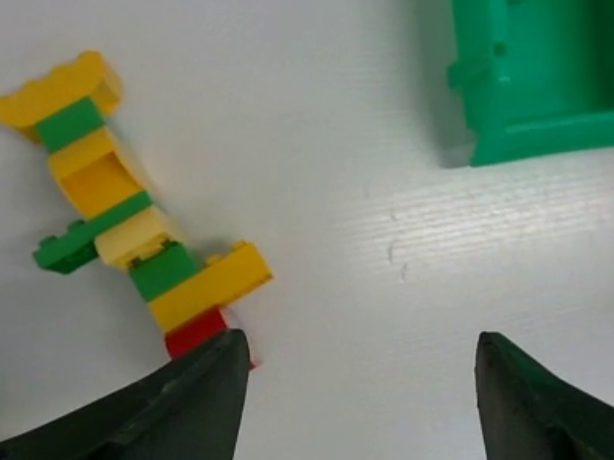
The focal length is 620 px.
Operator: If a gradient fades the image to black at its bottom edge, which of the green brick at 80,118 or the green lego at 175,266 would be dimmed more? Answer in JSON.
Robot: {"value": "the green lego"}
Operator: To keep a tool well away from the green brick at 80,118, on which side of the green lego at 175,266 should it wait, right or left in the image? Answer in JSON.
Robot: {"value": "right"}
Operator: From the viewpoint of someone standing in front of the camera but facing toward the lens, on which side, left or right, does the green lego at 175,266 sit relative to the green brick at 80,118? Answer in JSON.
Robot: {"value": "left"}
